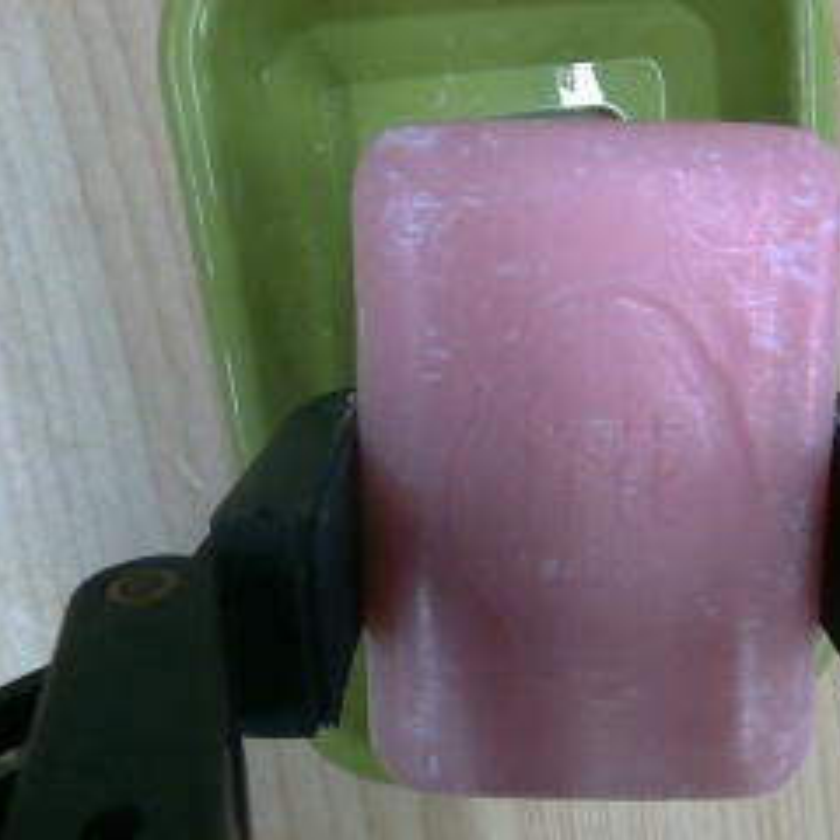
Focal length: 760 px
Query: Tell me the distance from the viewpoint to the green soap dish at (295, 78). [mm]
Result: 116mm
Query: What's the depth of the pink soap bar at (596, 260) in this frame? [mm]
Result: 73mm
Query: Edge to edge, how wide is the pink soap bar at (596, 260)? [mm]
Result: 50mm
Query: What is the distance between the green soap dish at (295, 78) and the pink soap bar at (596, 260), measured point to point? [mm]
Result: 71mm
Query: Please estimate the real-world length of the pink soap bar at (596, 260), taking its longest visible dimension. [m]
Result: 0.072m
